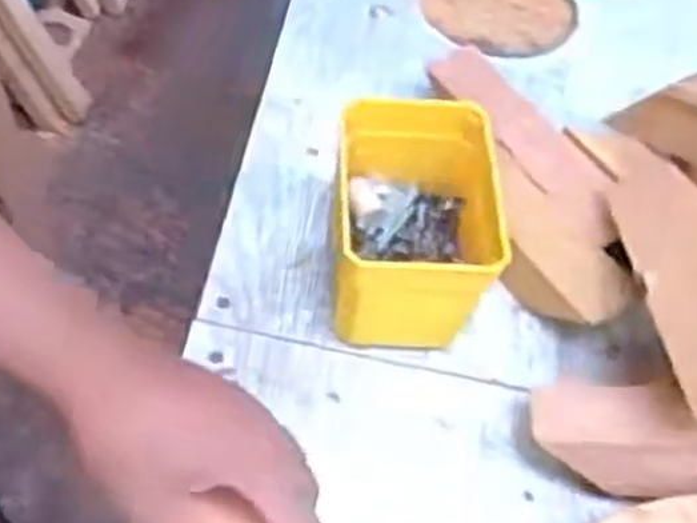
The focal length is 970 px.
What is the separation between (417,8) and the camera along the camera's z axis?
72.4 centimetres

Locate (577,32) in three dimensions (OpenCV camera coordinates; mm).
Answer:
(164, -167, 729)

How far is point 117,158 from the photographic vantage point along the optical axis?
169.1 cm

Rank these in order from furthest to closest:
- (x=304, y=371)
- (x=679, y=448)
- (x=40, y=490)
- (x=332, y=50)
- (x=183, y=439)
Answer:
1. (x=40, y=490)
2. (x=332, y=50)
3. (x=304, y=371)
4. (x=679, y=448)
5. (x=183, y=439)

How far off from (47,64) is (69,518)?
2.560 ft

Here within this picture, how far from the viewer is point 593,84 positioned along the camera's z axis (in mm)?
701

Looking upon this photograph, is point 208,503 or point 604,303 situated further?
point 604,303

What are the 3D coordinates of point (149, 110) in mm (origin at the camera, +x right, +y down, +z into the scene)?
(-374, -285, 1787)

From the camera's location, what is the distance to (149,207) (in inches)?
64.20

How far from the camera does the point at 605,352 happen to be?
577mm

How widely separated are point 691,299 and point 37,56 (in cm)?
138.6

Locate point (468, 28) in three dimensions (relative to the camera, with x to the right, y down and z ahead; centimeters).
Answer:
(8.5, -16.9, 71.6)

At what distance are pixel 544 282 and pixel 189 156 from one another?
4.056 feet

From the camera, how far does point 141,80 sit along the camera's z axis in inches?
72.28

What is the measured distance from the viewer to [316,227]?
604mm

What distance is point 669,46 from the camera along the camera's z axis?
0.723 metres

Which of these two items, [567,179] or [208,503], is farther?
[567,179]

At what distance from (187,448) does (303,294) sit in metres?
0.169

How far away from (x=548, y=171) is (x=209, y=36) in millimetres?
1478

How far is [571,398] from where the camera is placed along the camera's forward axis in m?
0.522

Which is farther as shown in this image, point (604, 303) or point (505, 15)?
point (505, 15)

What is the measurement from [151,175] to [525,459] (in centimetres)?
125.7

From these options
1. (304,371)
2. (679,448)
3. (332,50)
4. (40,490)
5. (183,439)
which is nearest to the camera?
(183,439)
